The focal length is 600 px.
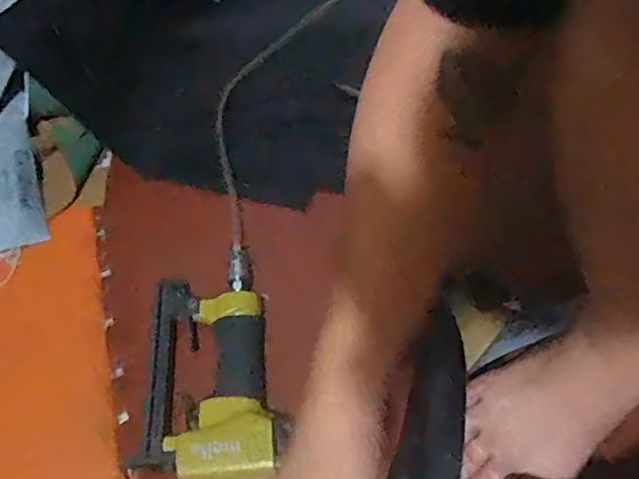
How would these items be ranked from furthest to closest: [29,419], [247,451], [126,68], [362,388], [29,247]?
[126,68] → [29,247] → [29,419] → [247,451] → [362,388]

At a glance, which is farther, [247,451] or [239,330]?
[239,330]

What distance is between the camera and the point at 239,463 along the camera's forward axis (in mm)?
473

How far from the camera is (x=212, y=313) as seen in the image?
0.55 metres

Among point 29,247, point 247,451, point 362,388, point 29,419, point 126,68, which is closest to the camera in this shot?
point 362,388

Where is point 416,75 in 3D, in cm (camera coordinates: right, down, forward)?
(5.1, -8.8, 32.6)

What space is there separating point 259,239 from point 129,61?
0.29 metres

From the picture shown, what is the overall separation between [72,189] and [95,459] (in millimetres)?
308

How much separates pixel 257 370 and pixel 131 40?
1.472 ft

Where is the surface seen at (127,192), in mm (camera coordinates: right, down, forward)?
(-223, -54, 683)

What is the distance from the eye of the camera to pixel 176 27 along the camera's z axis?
78.4cm

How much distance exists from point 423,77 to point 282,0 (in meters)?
0.68

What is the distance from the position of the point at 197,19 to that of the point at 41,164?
0.980 feet

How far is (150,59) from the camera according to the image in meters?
0.76

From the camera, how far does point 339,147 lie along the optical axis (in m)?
0.69

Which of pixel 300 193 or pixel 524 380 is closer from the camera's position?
pixel 524 380

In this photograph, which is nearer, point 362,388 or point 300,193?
point 362,388

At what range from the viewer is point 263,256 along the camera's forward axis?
65.5 centimetres

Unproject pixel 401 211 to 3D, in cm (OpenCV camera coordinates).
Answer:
(4.4, -1.5, 33.5)

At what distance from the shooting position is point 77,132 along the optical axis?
687mm

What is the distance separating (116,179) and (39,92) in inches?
5.26

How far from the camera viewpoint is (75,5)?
0.69 meters

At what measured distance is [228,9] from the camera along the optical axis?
86.1cm
